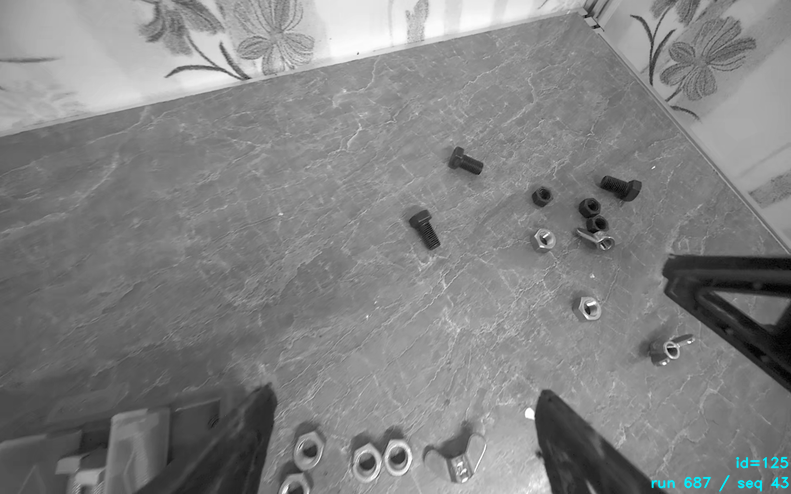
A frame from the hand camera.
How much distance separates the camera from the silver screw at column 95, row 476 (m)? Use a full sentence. In this image, the depth of the silver screw at column 95, row 476 is roughly 0.192 m.
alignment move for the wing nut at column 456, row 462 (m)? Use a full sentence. Aligning the claw with the wing nut at column 456, row 462 in the gripper frame takes 0.045 m to the right and 0.173 m down.
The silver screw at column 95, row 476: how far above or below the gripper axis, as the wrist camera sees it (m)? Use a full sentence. In the gripper frame, the vertical correction needed to align with the silver screw at column 95, row 476 is 0.133 m down.
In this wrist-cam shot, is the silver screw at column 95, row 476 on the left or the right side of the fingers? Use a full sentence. Relative to the gripper, the silver screw at column 95, row 476 is on the left.
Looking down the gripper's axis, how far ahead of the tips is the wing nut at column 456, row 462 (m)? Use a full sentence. The approach-axis offset between the TCP and the wing nut at column 456, row 462 is 0.070 m.
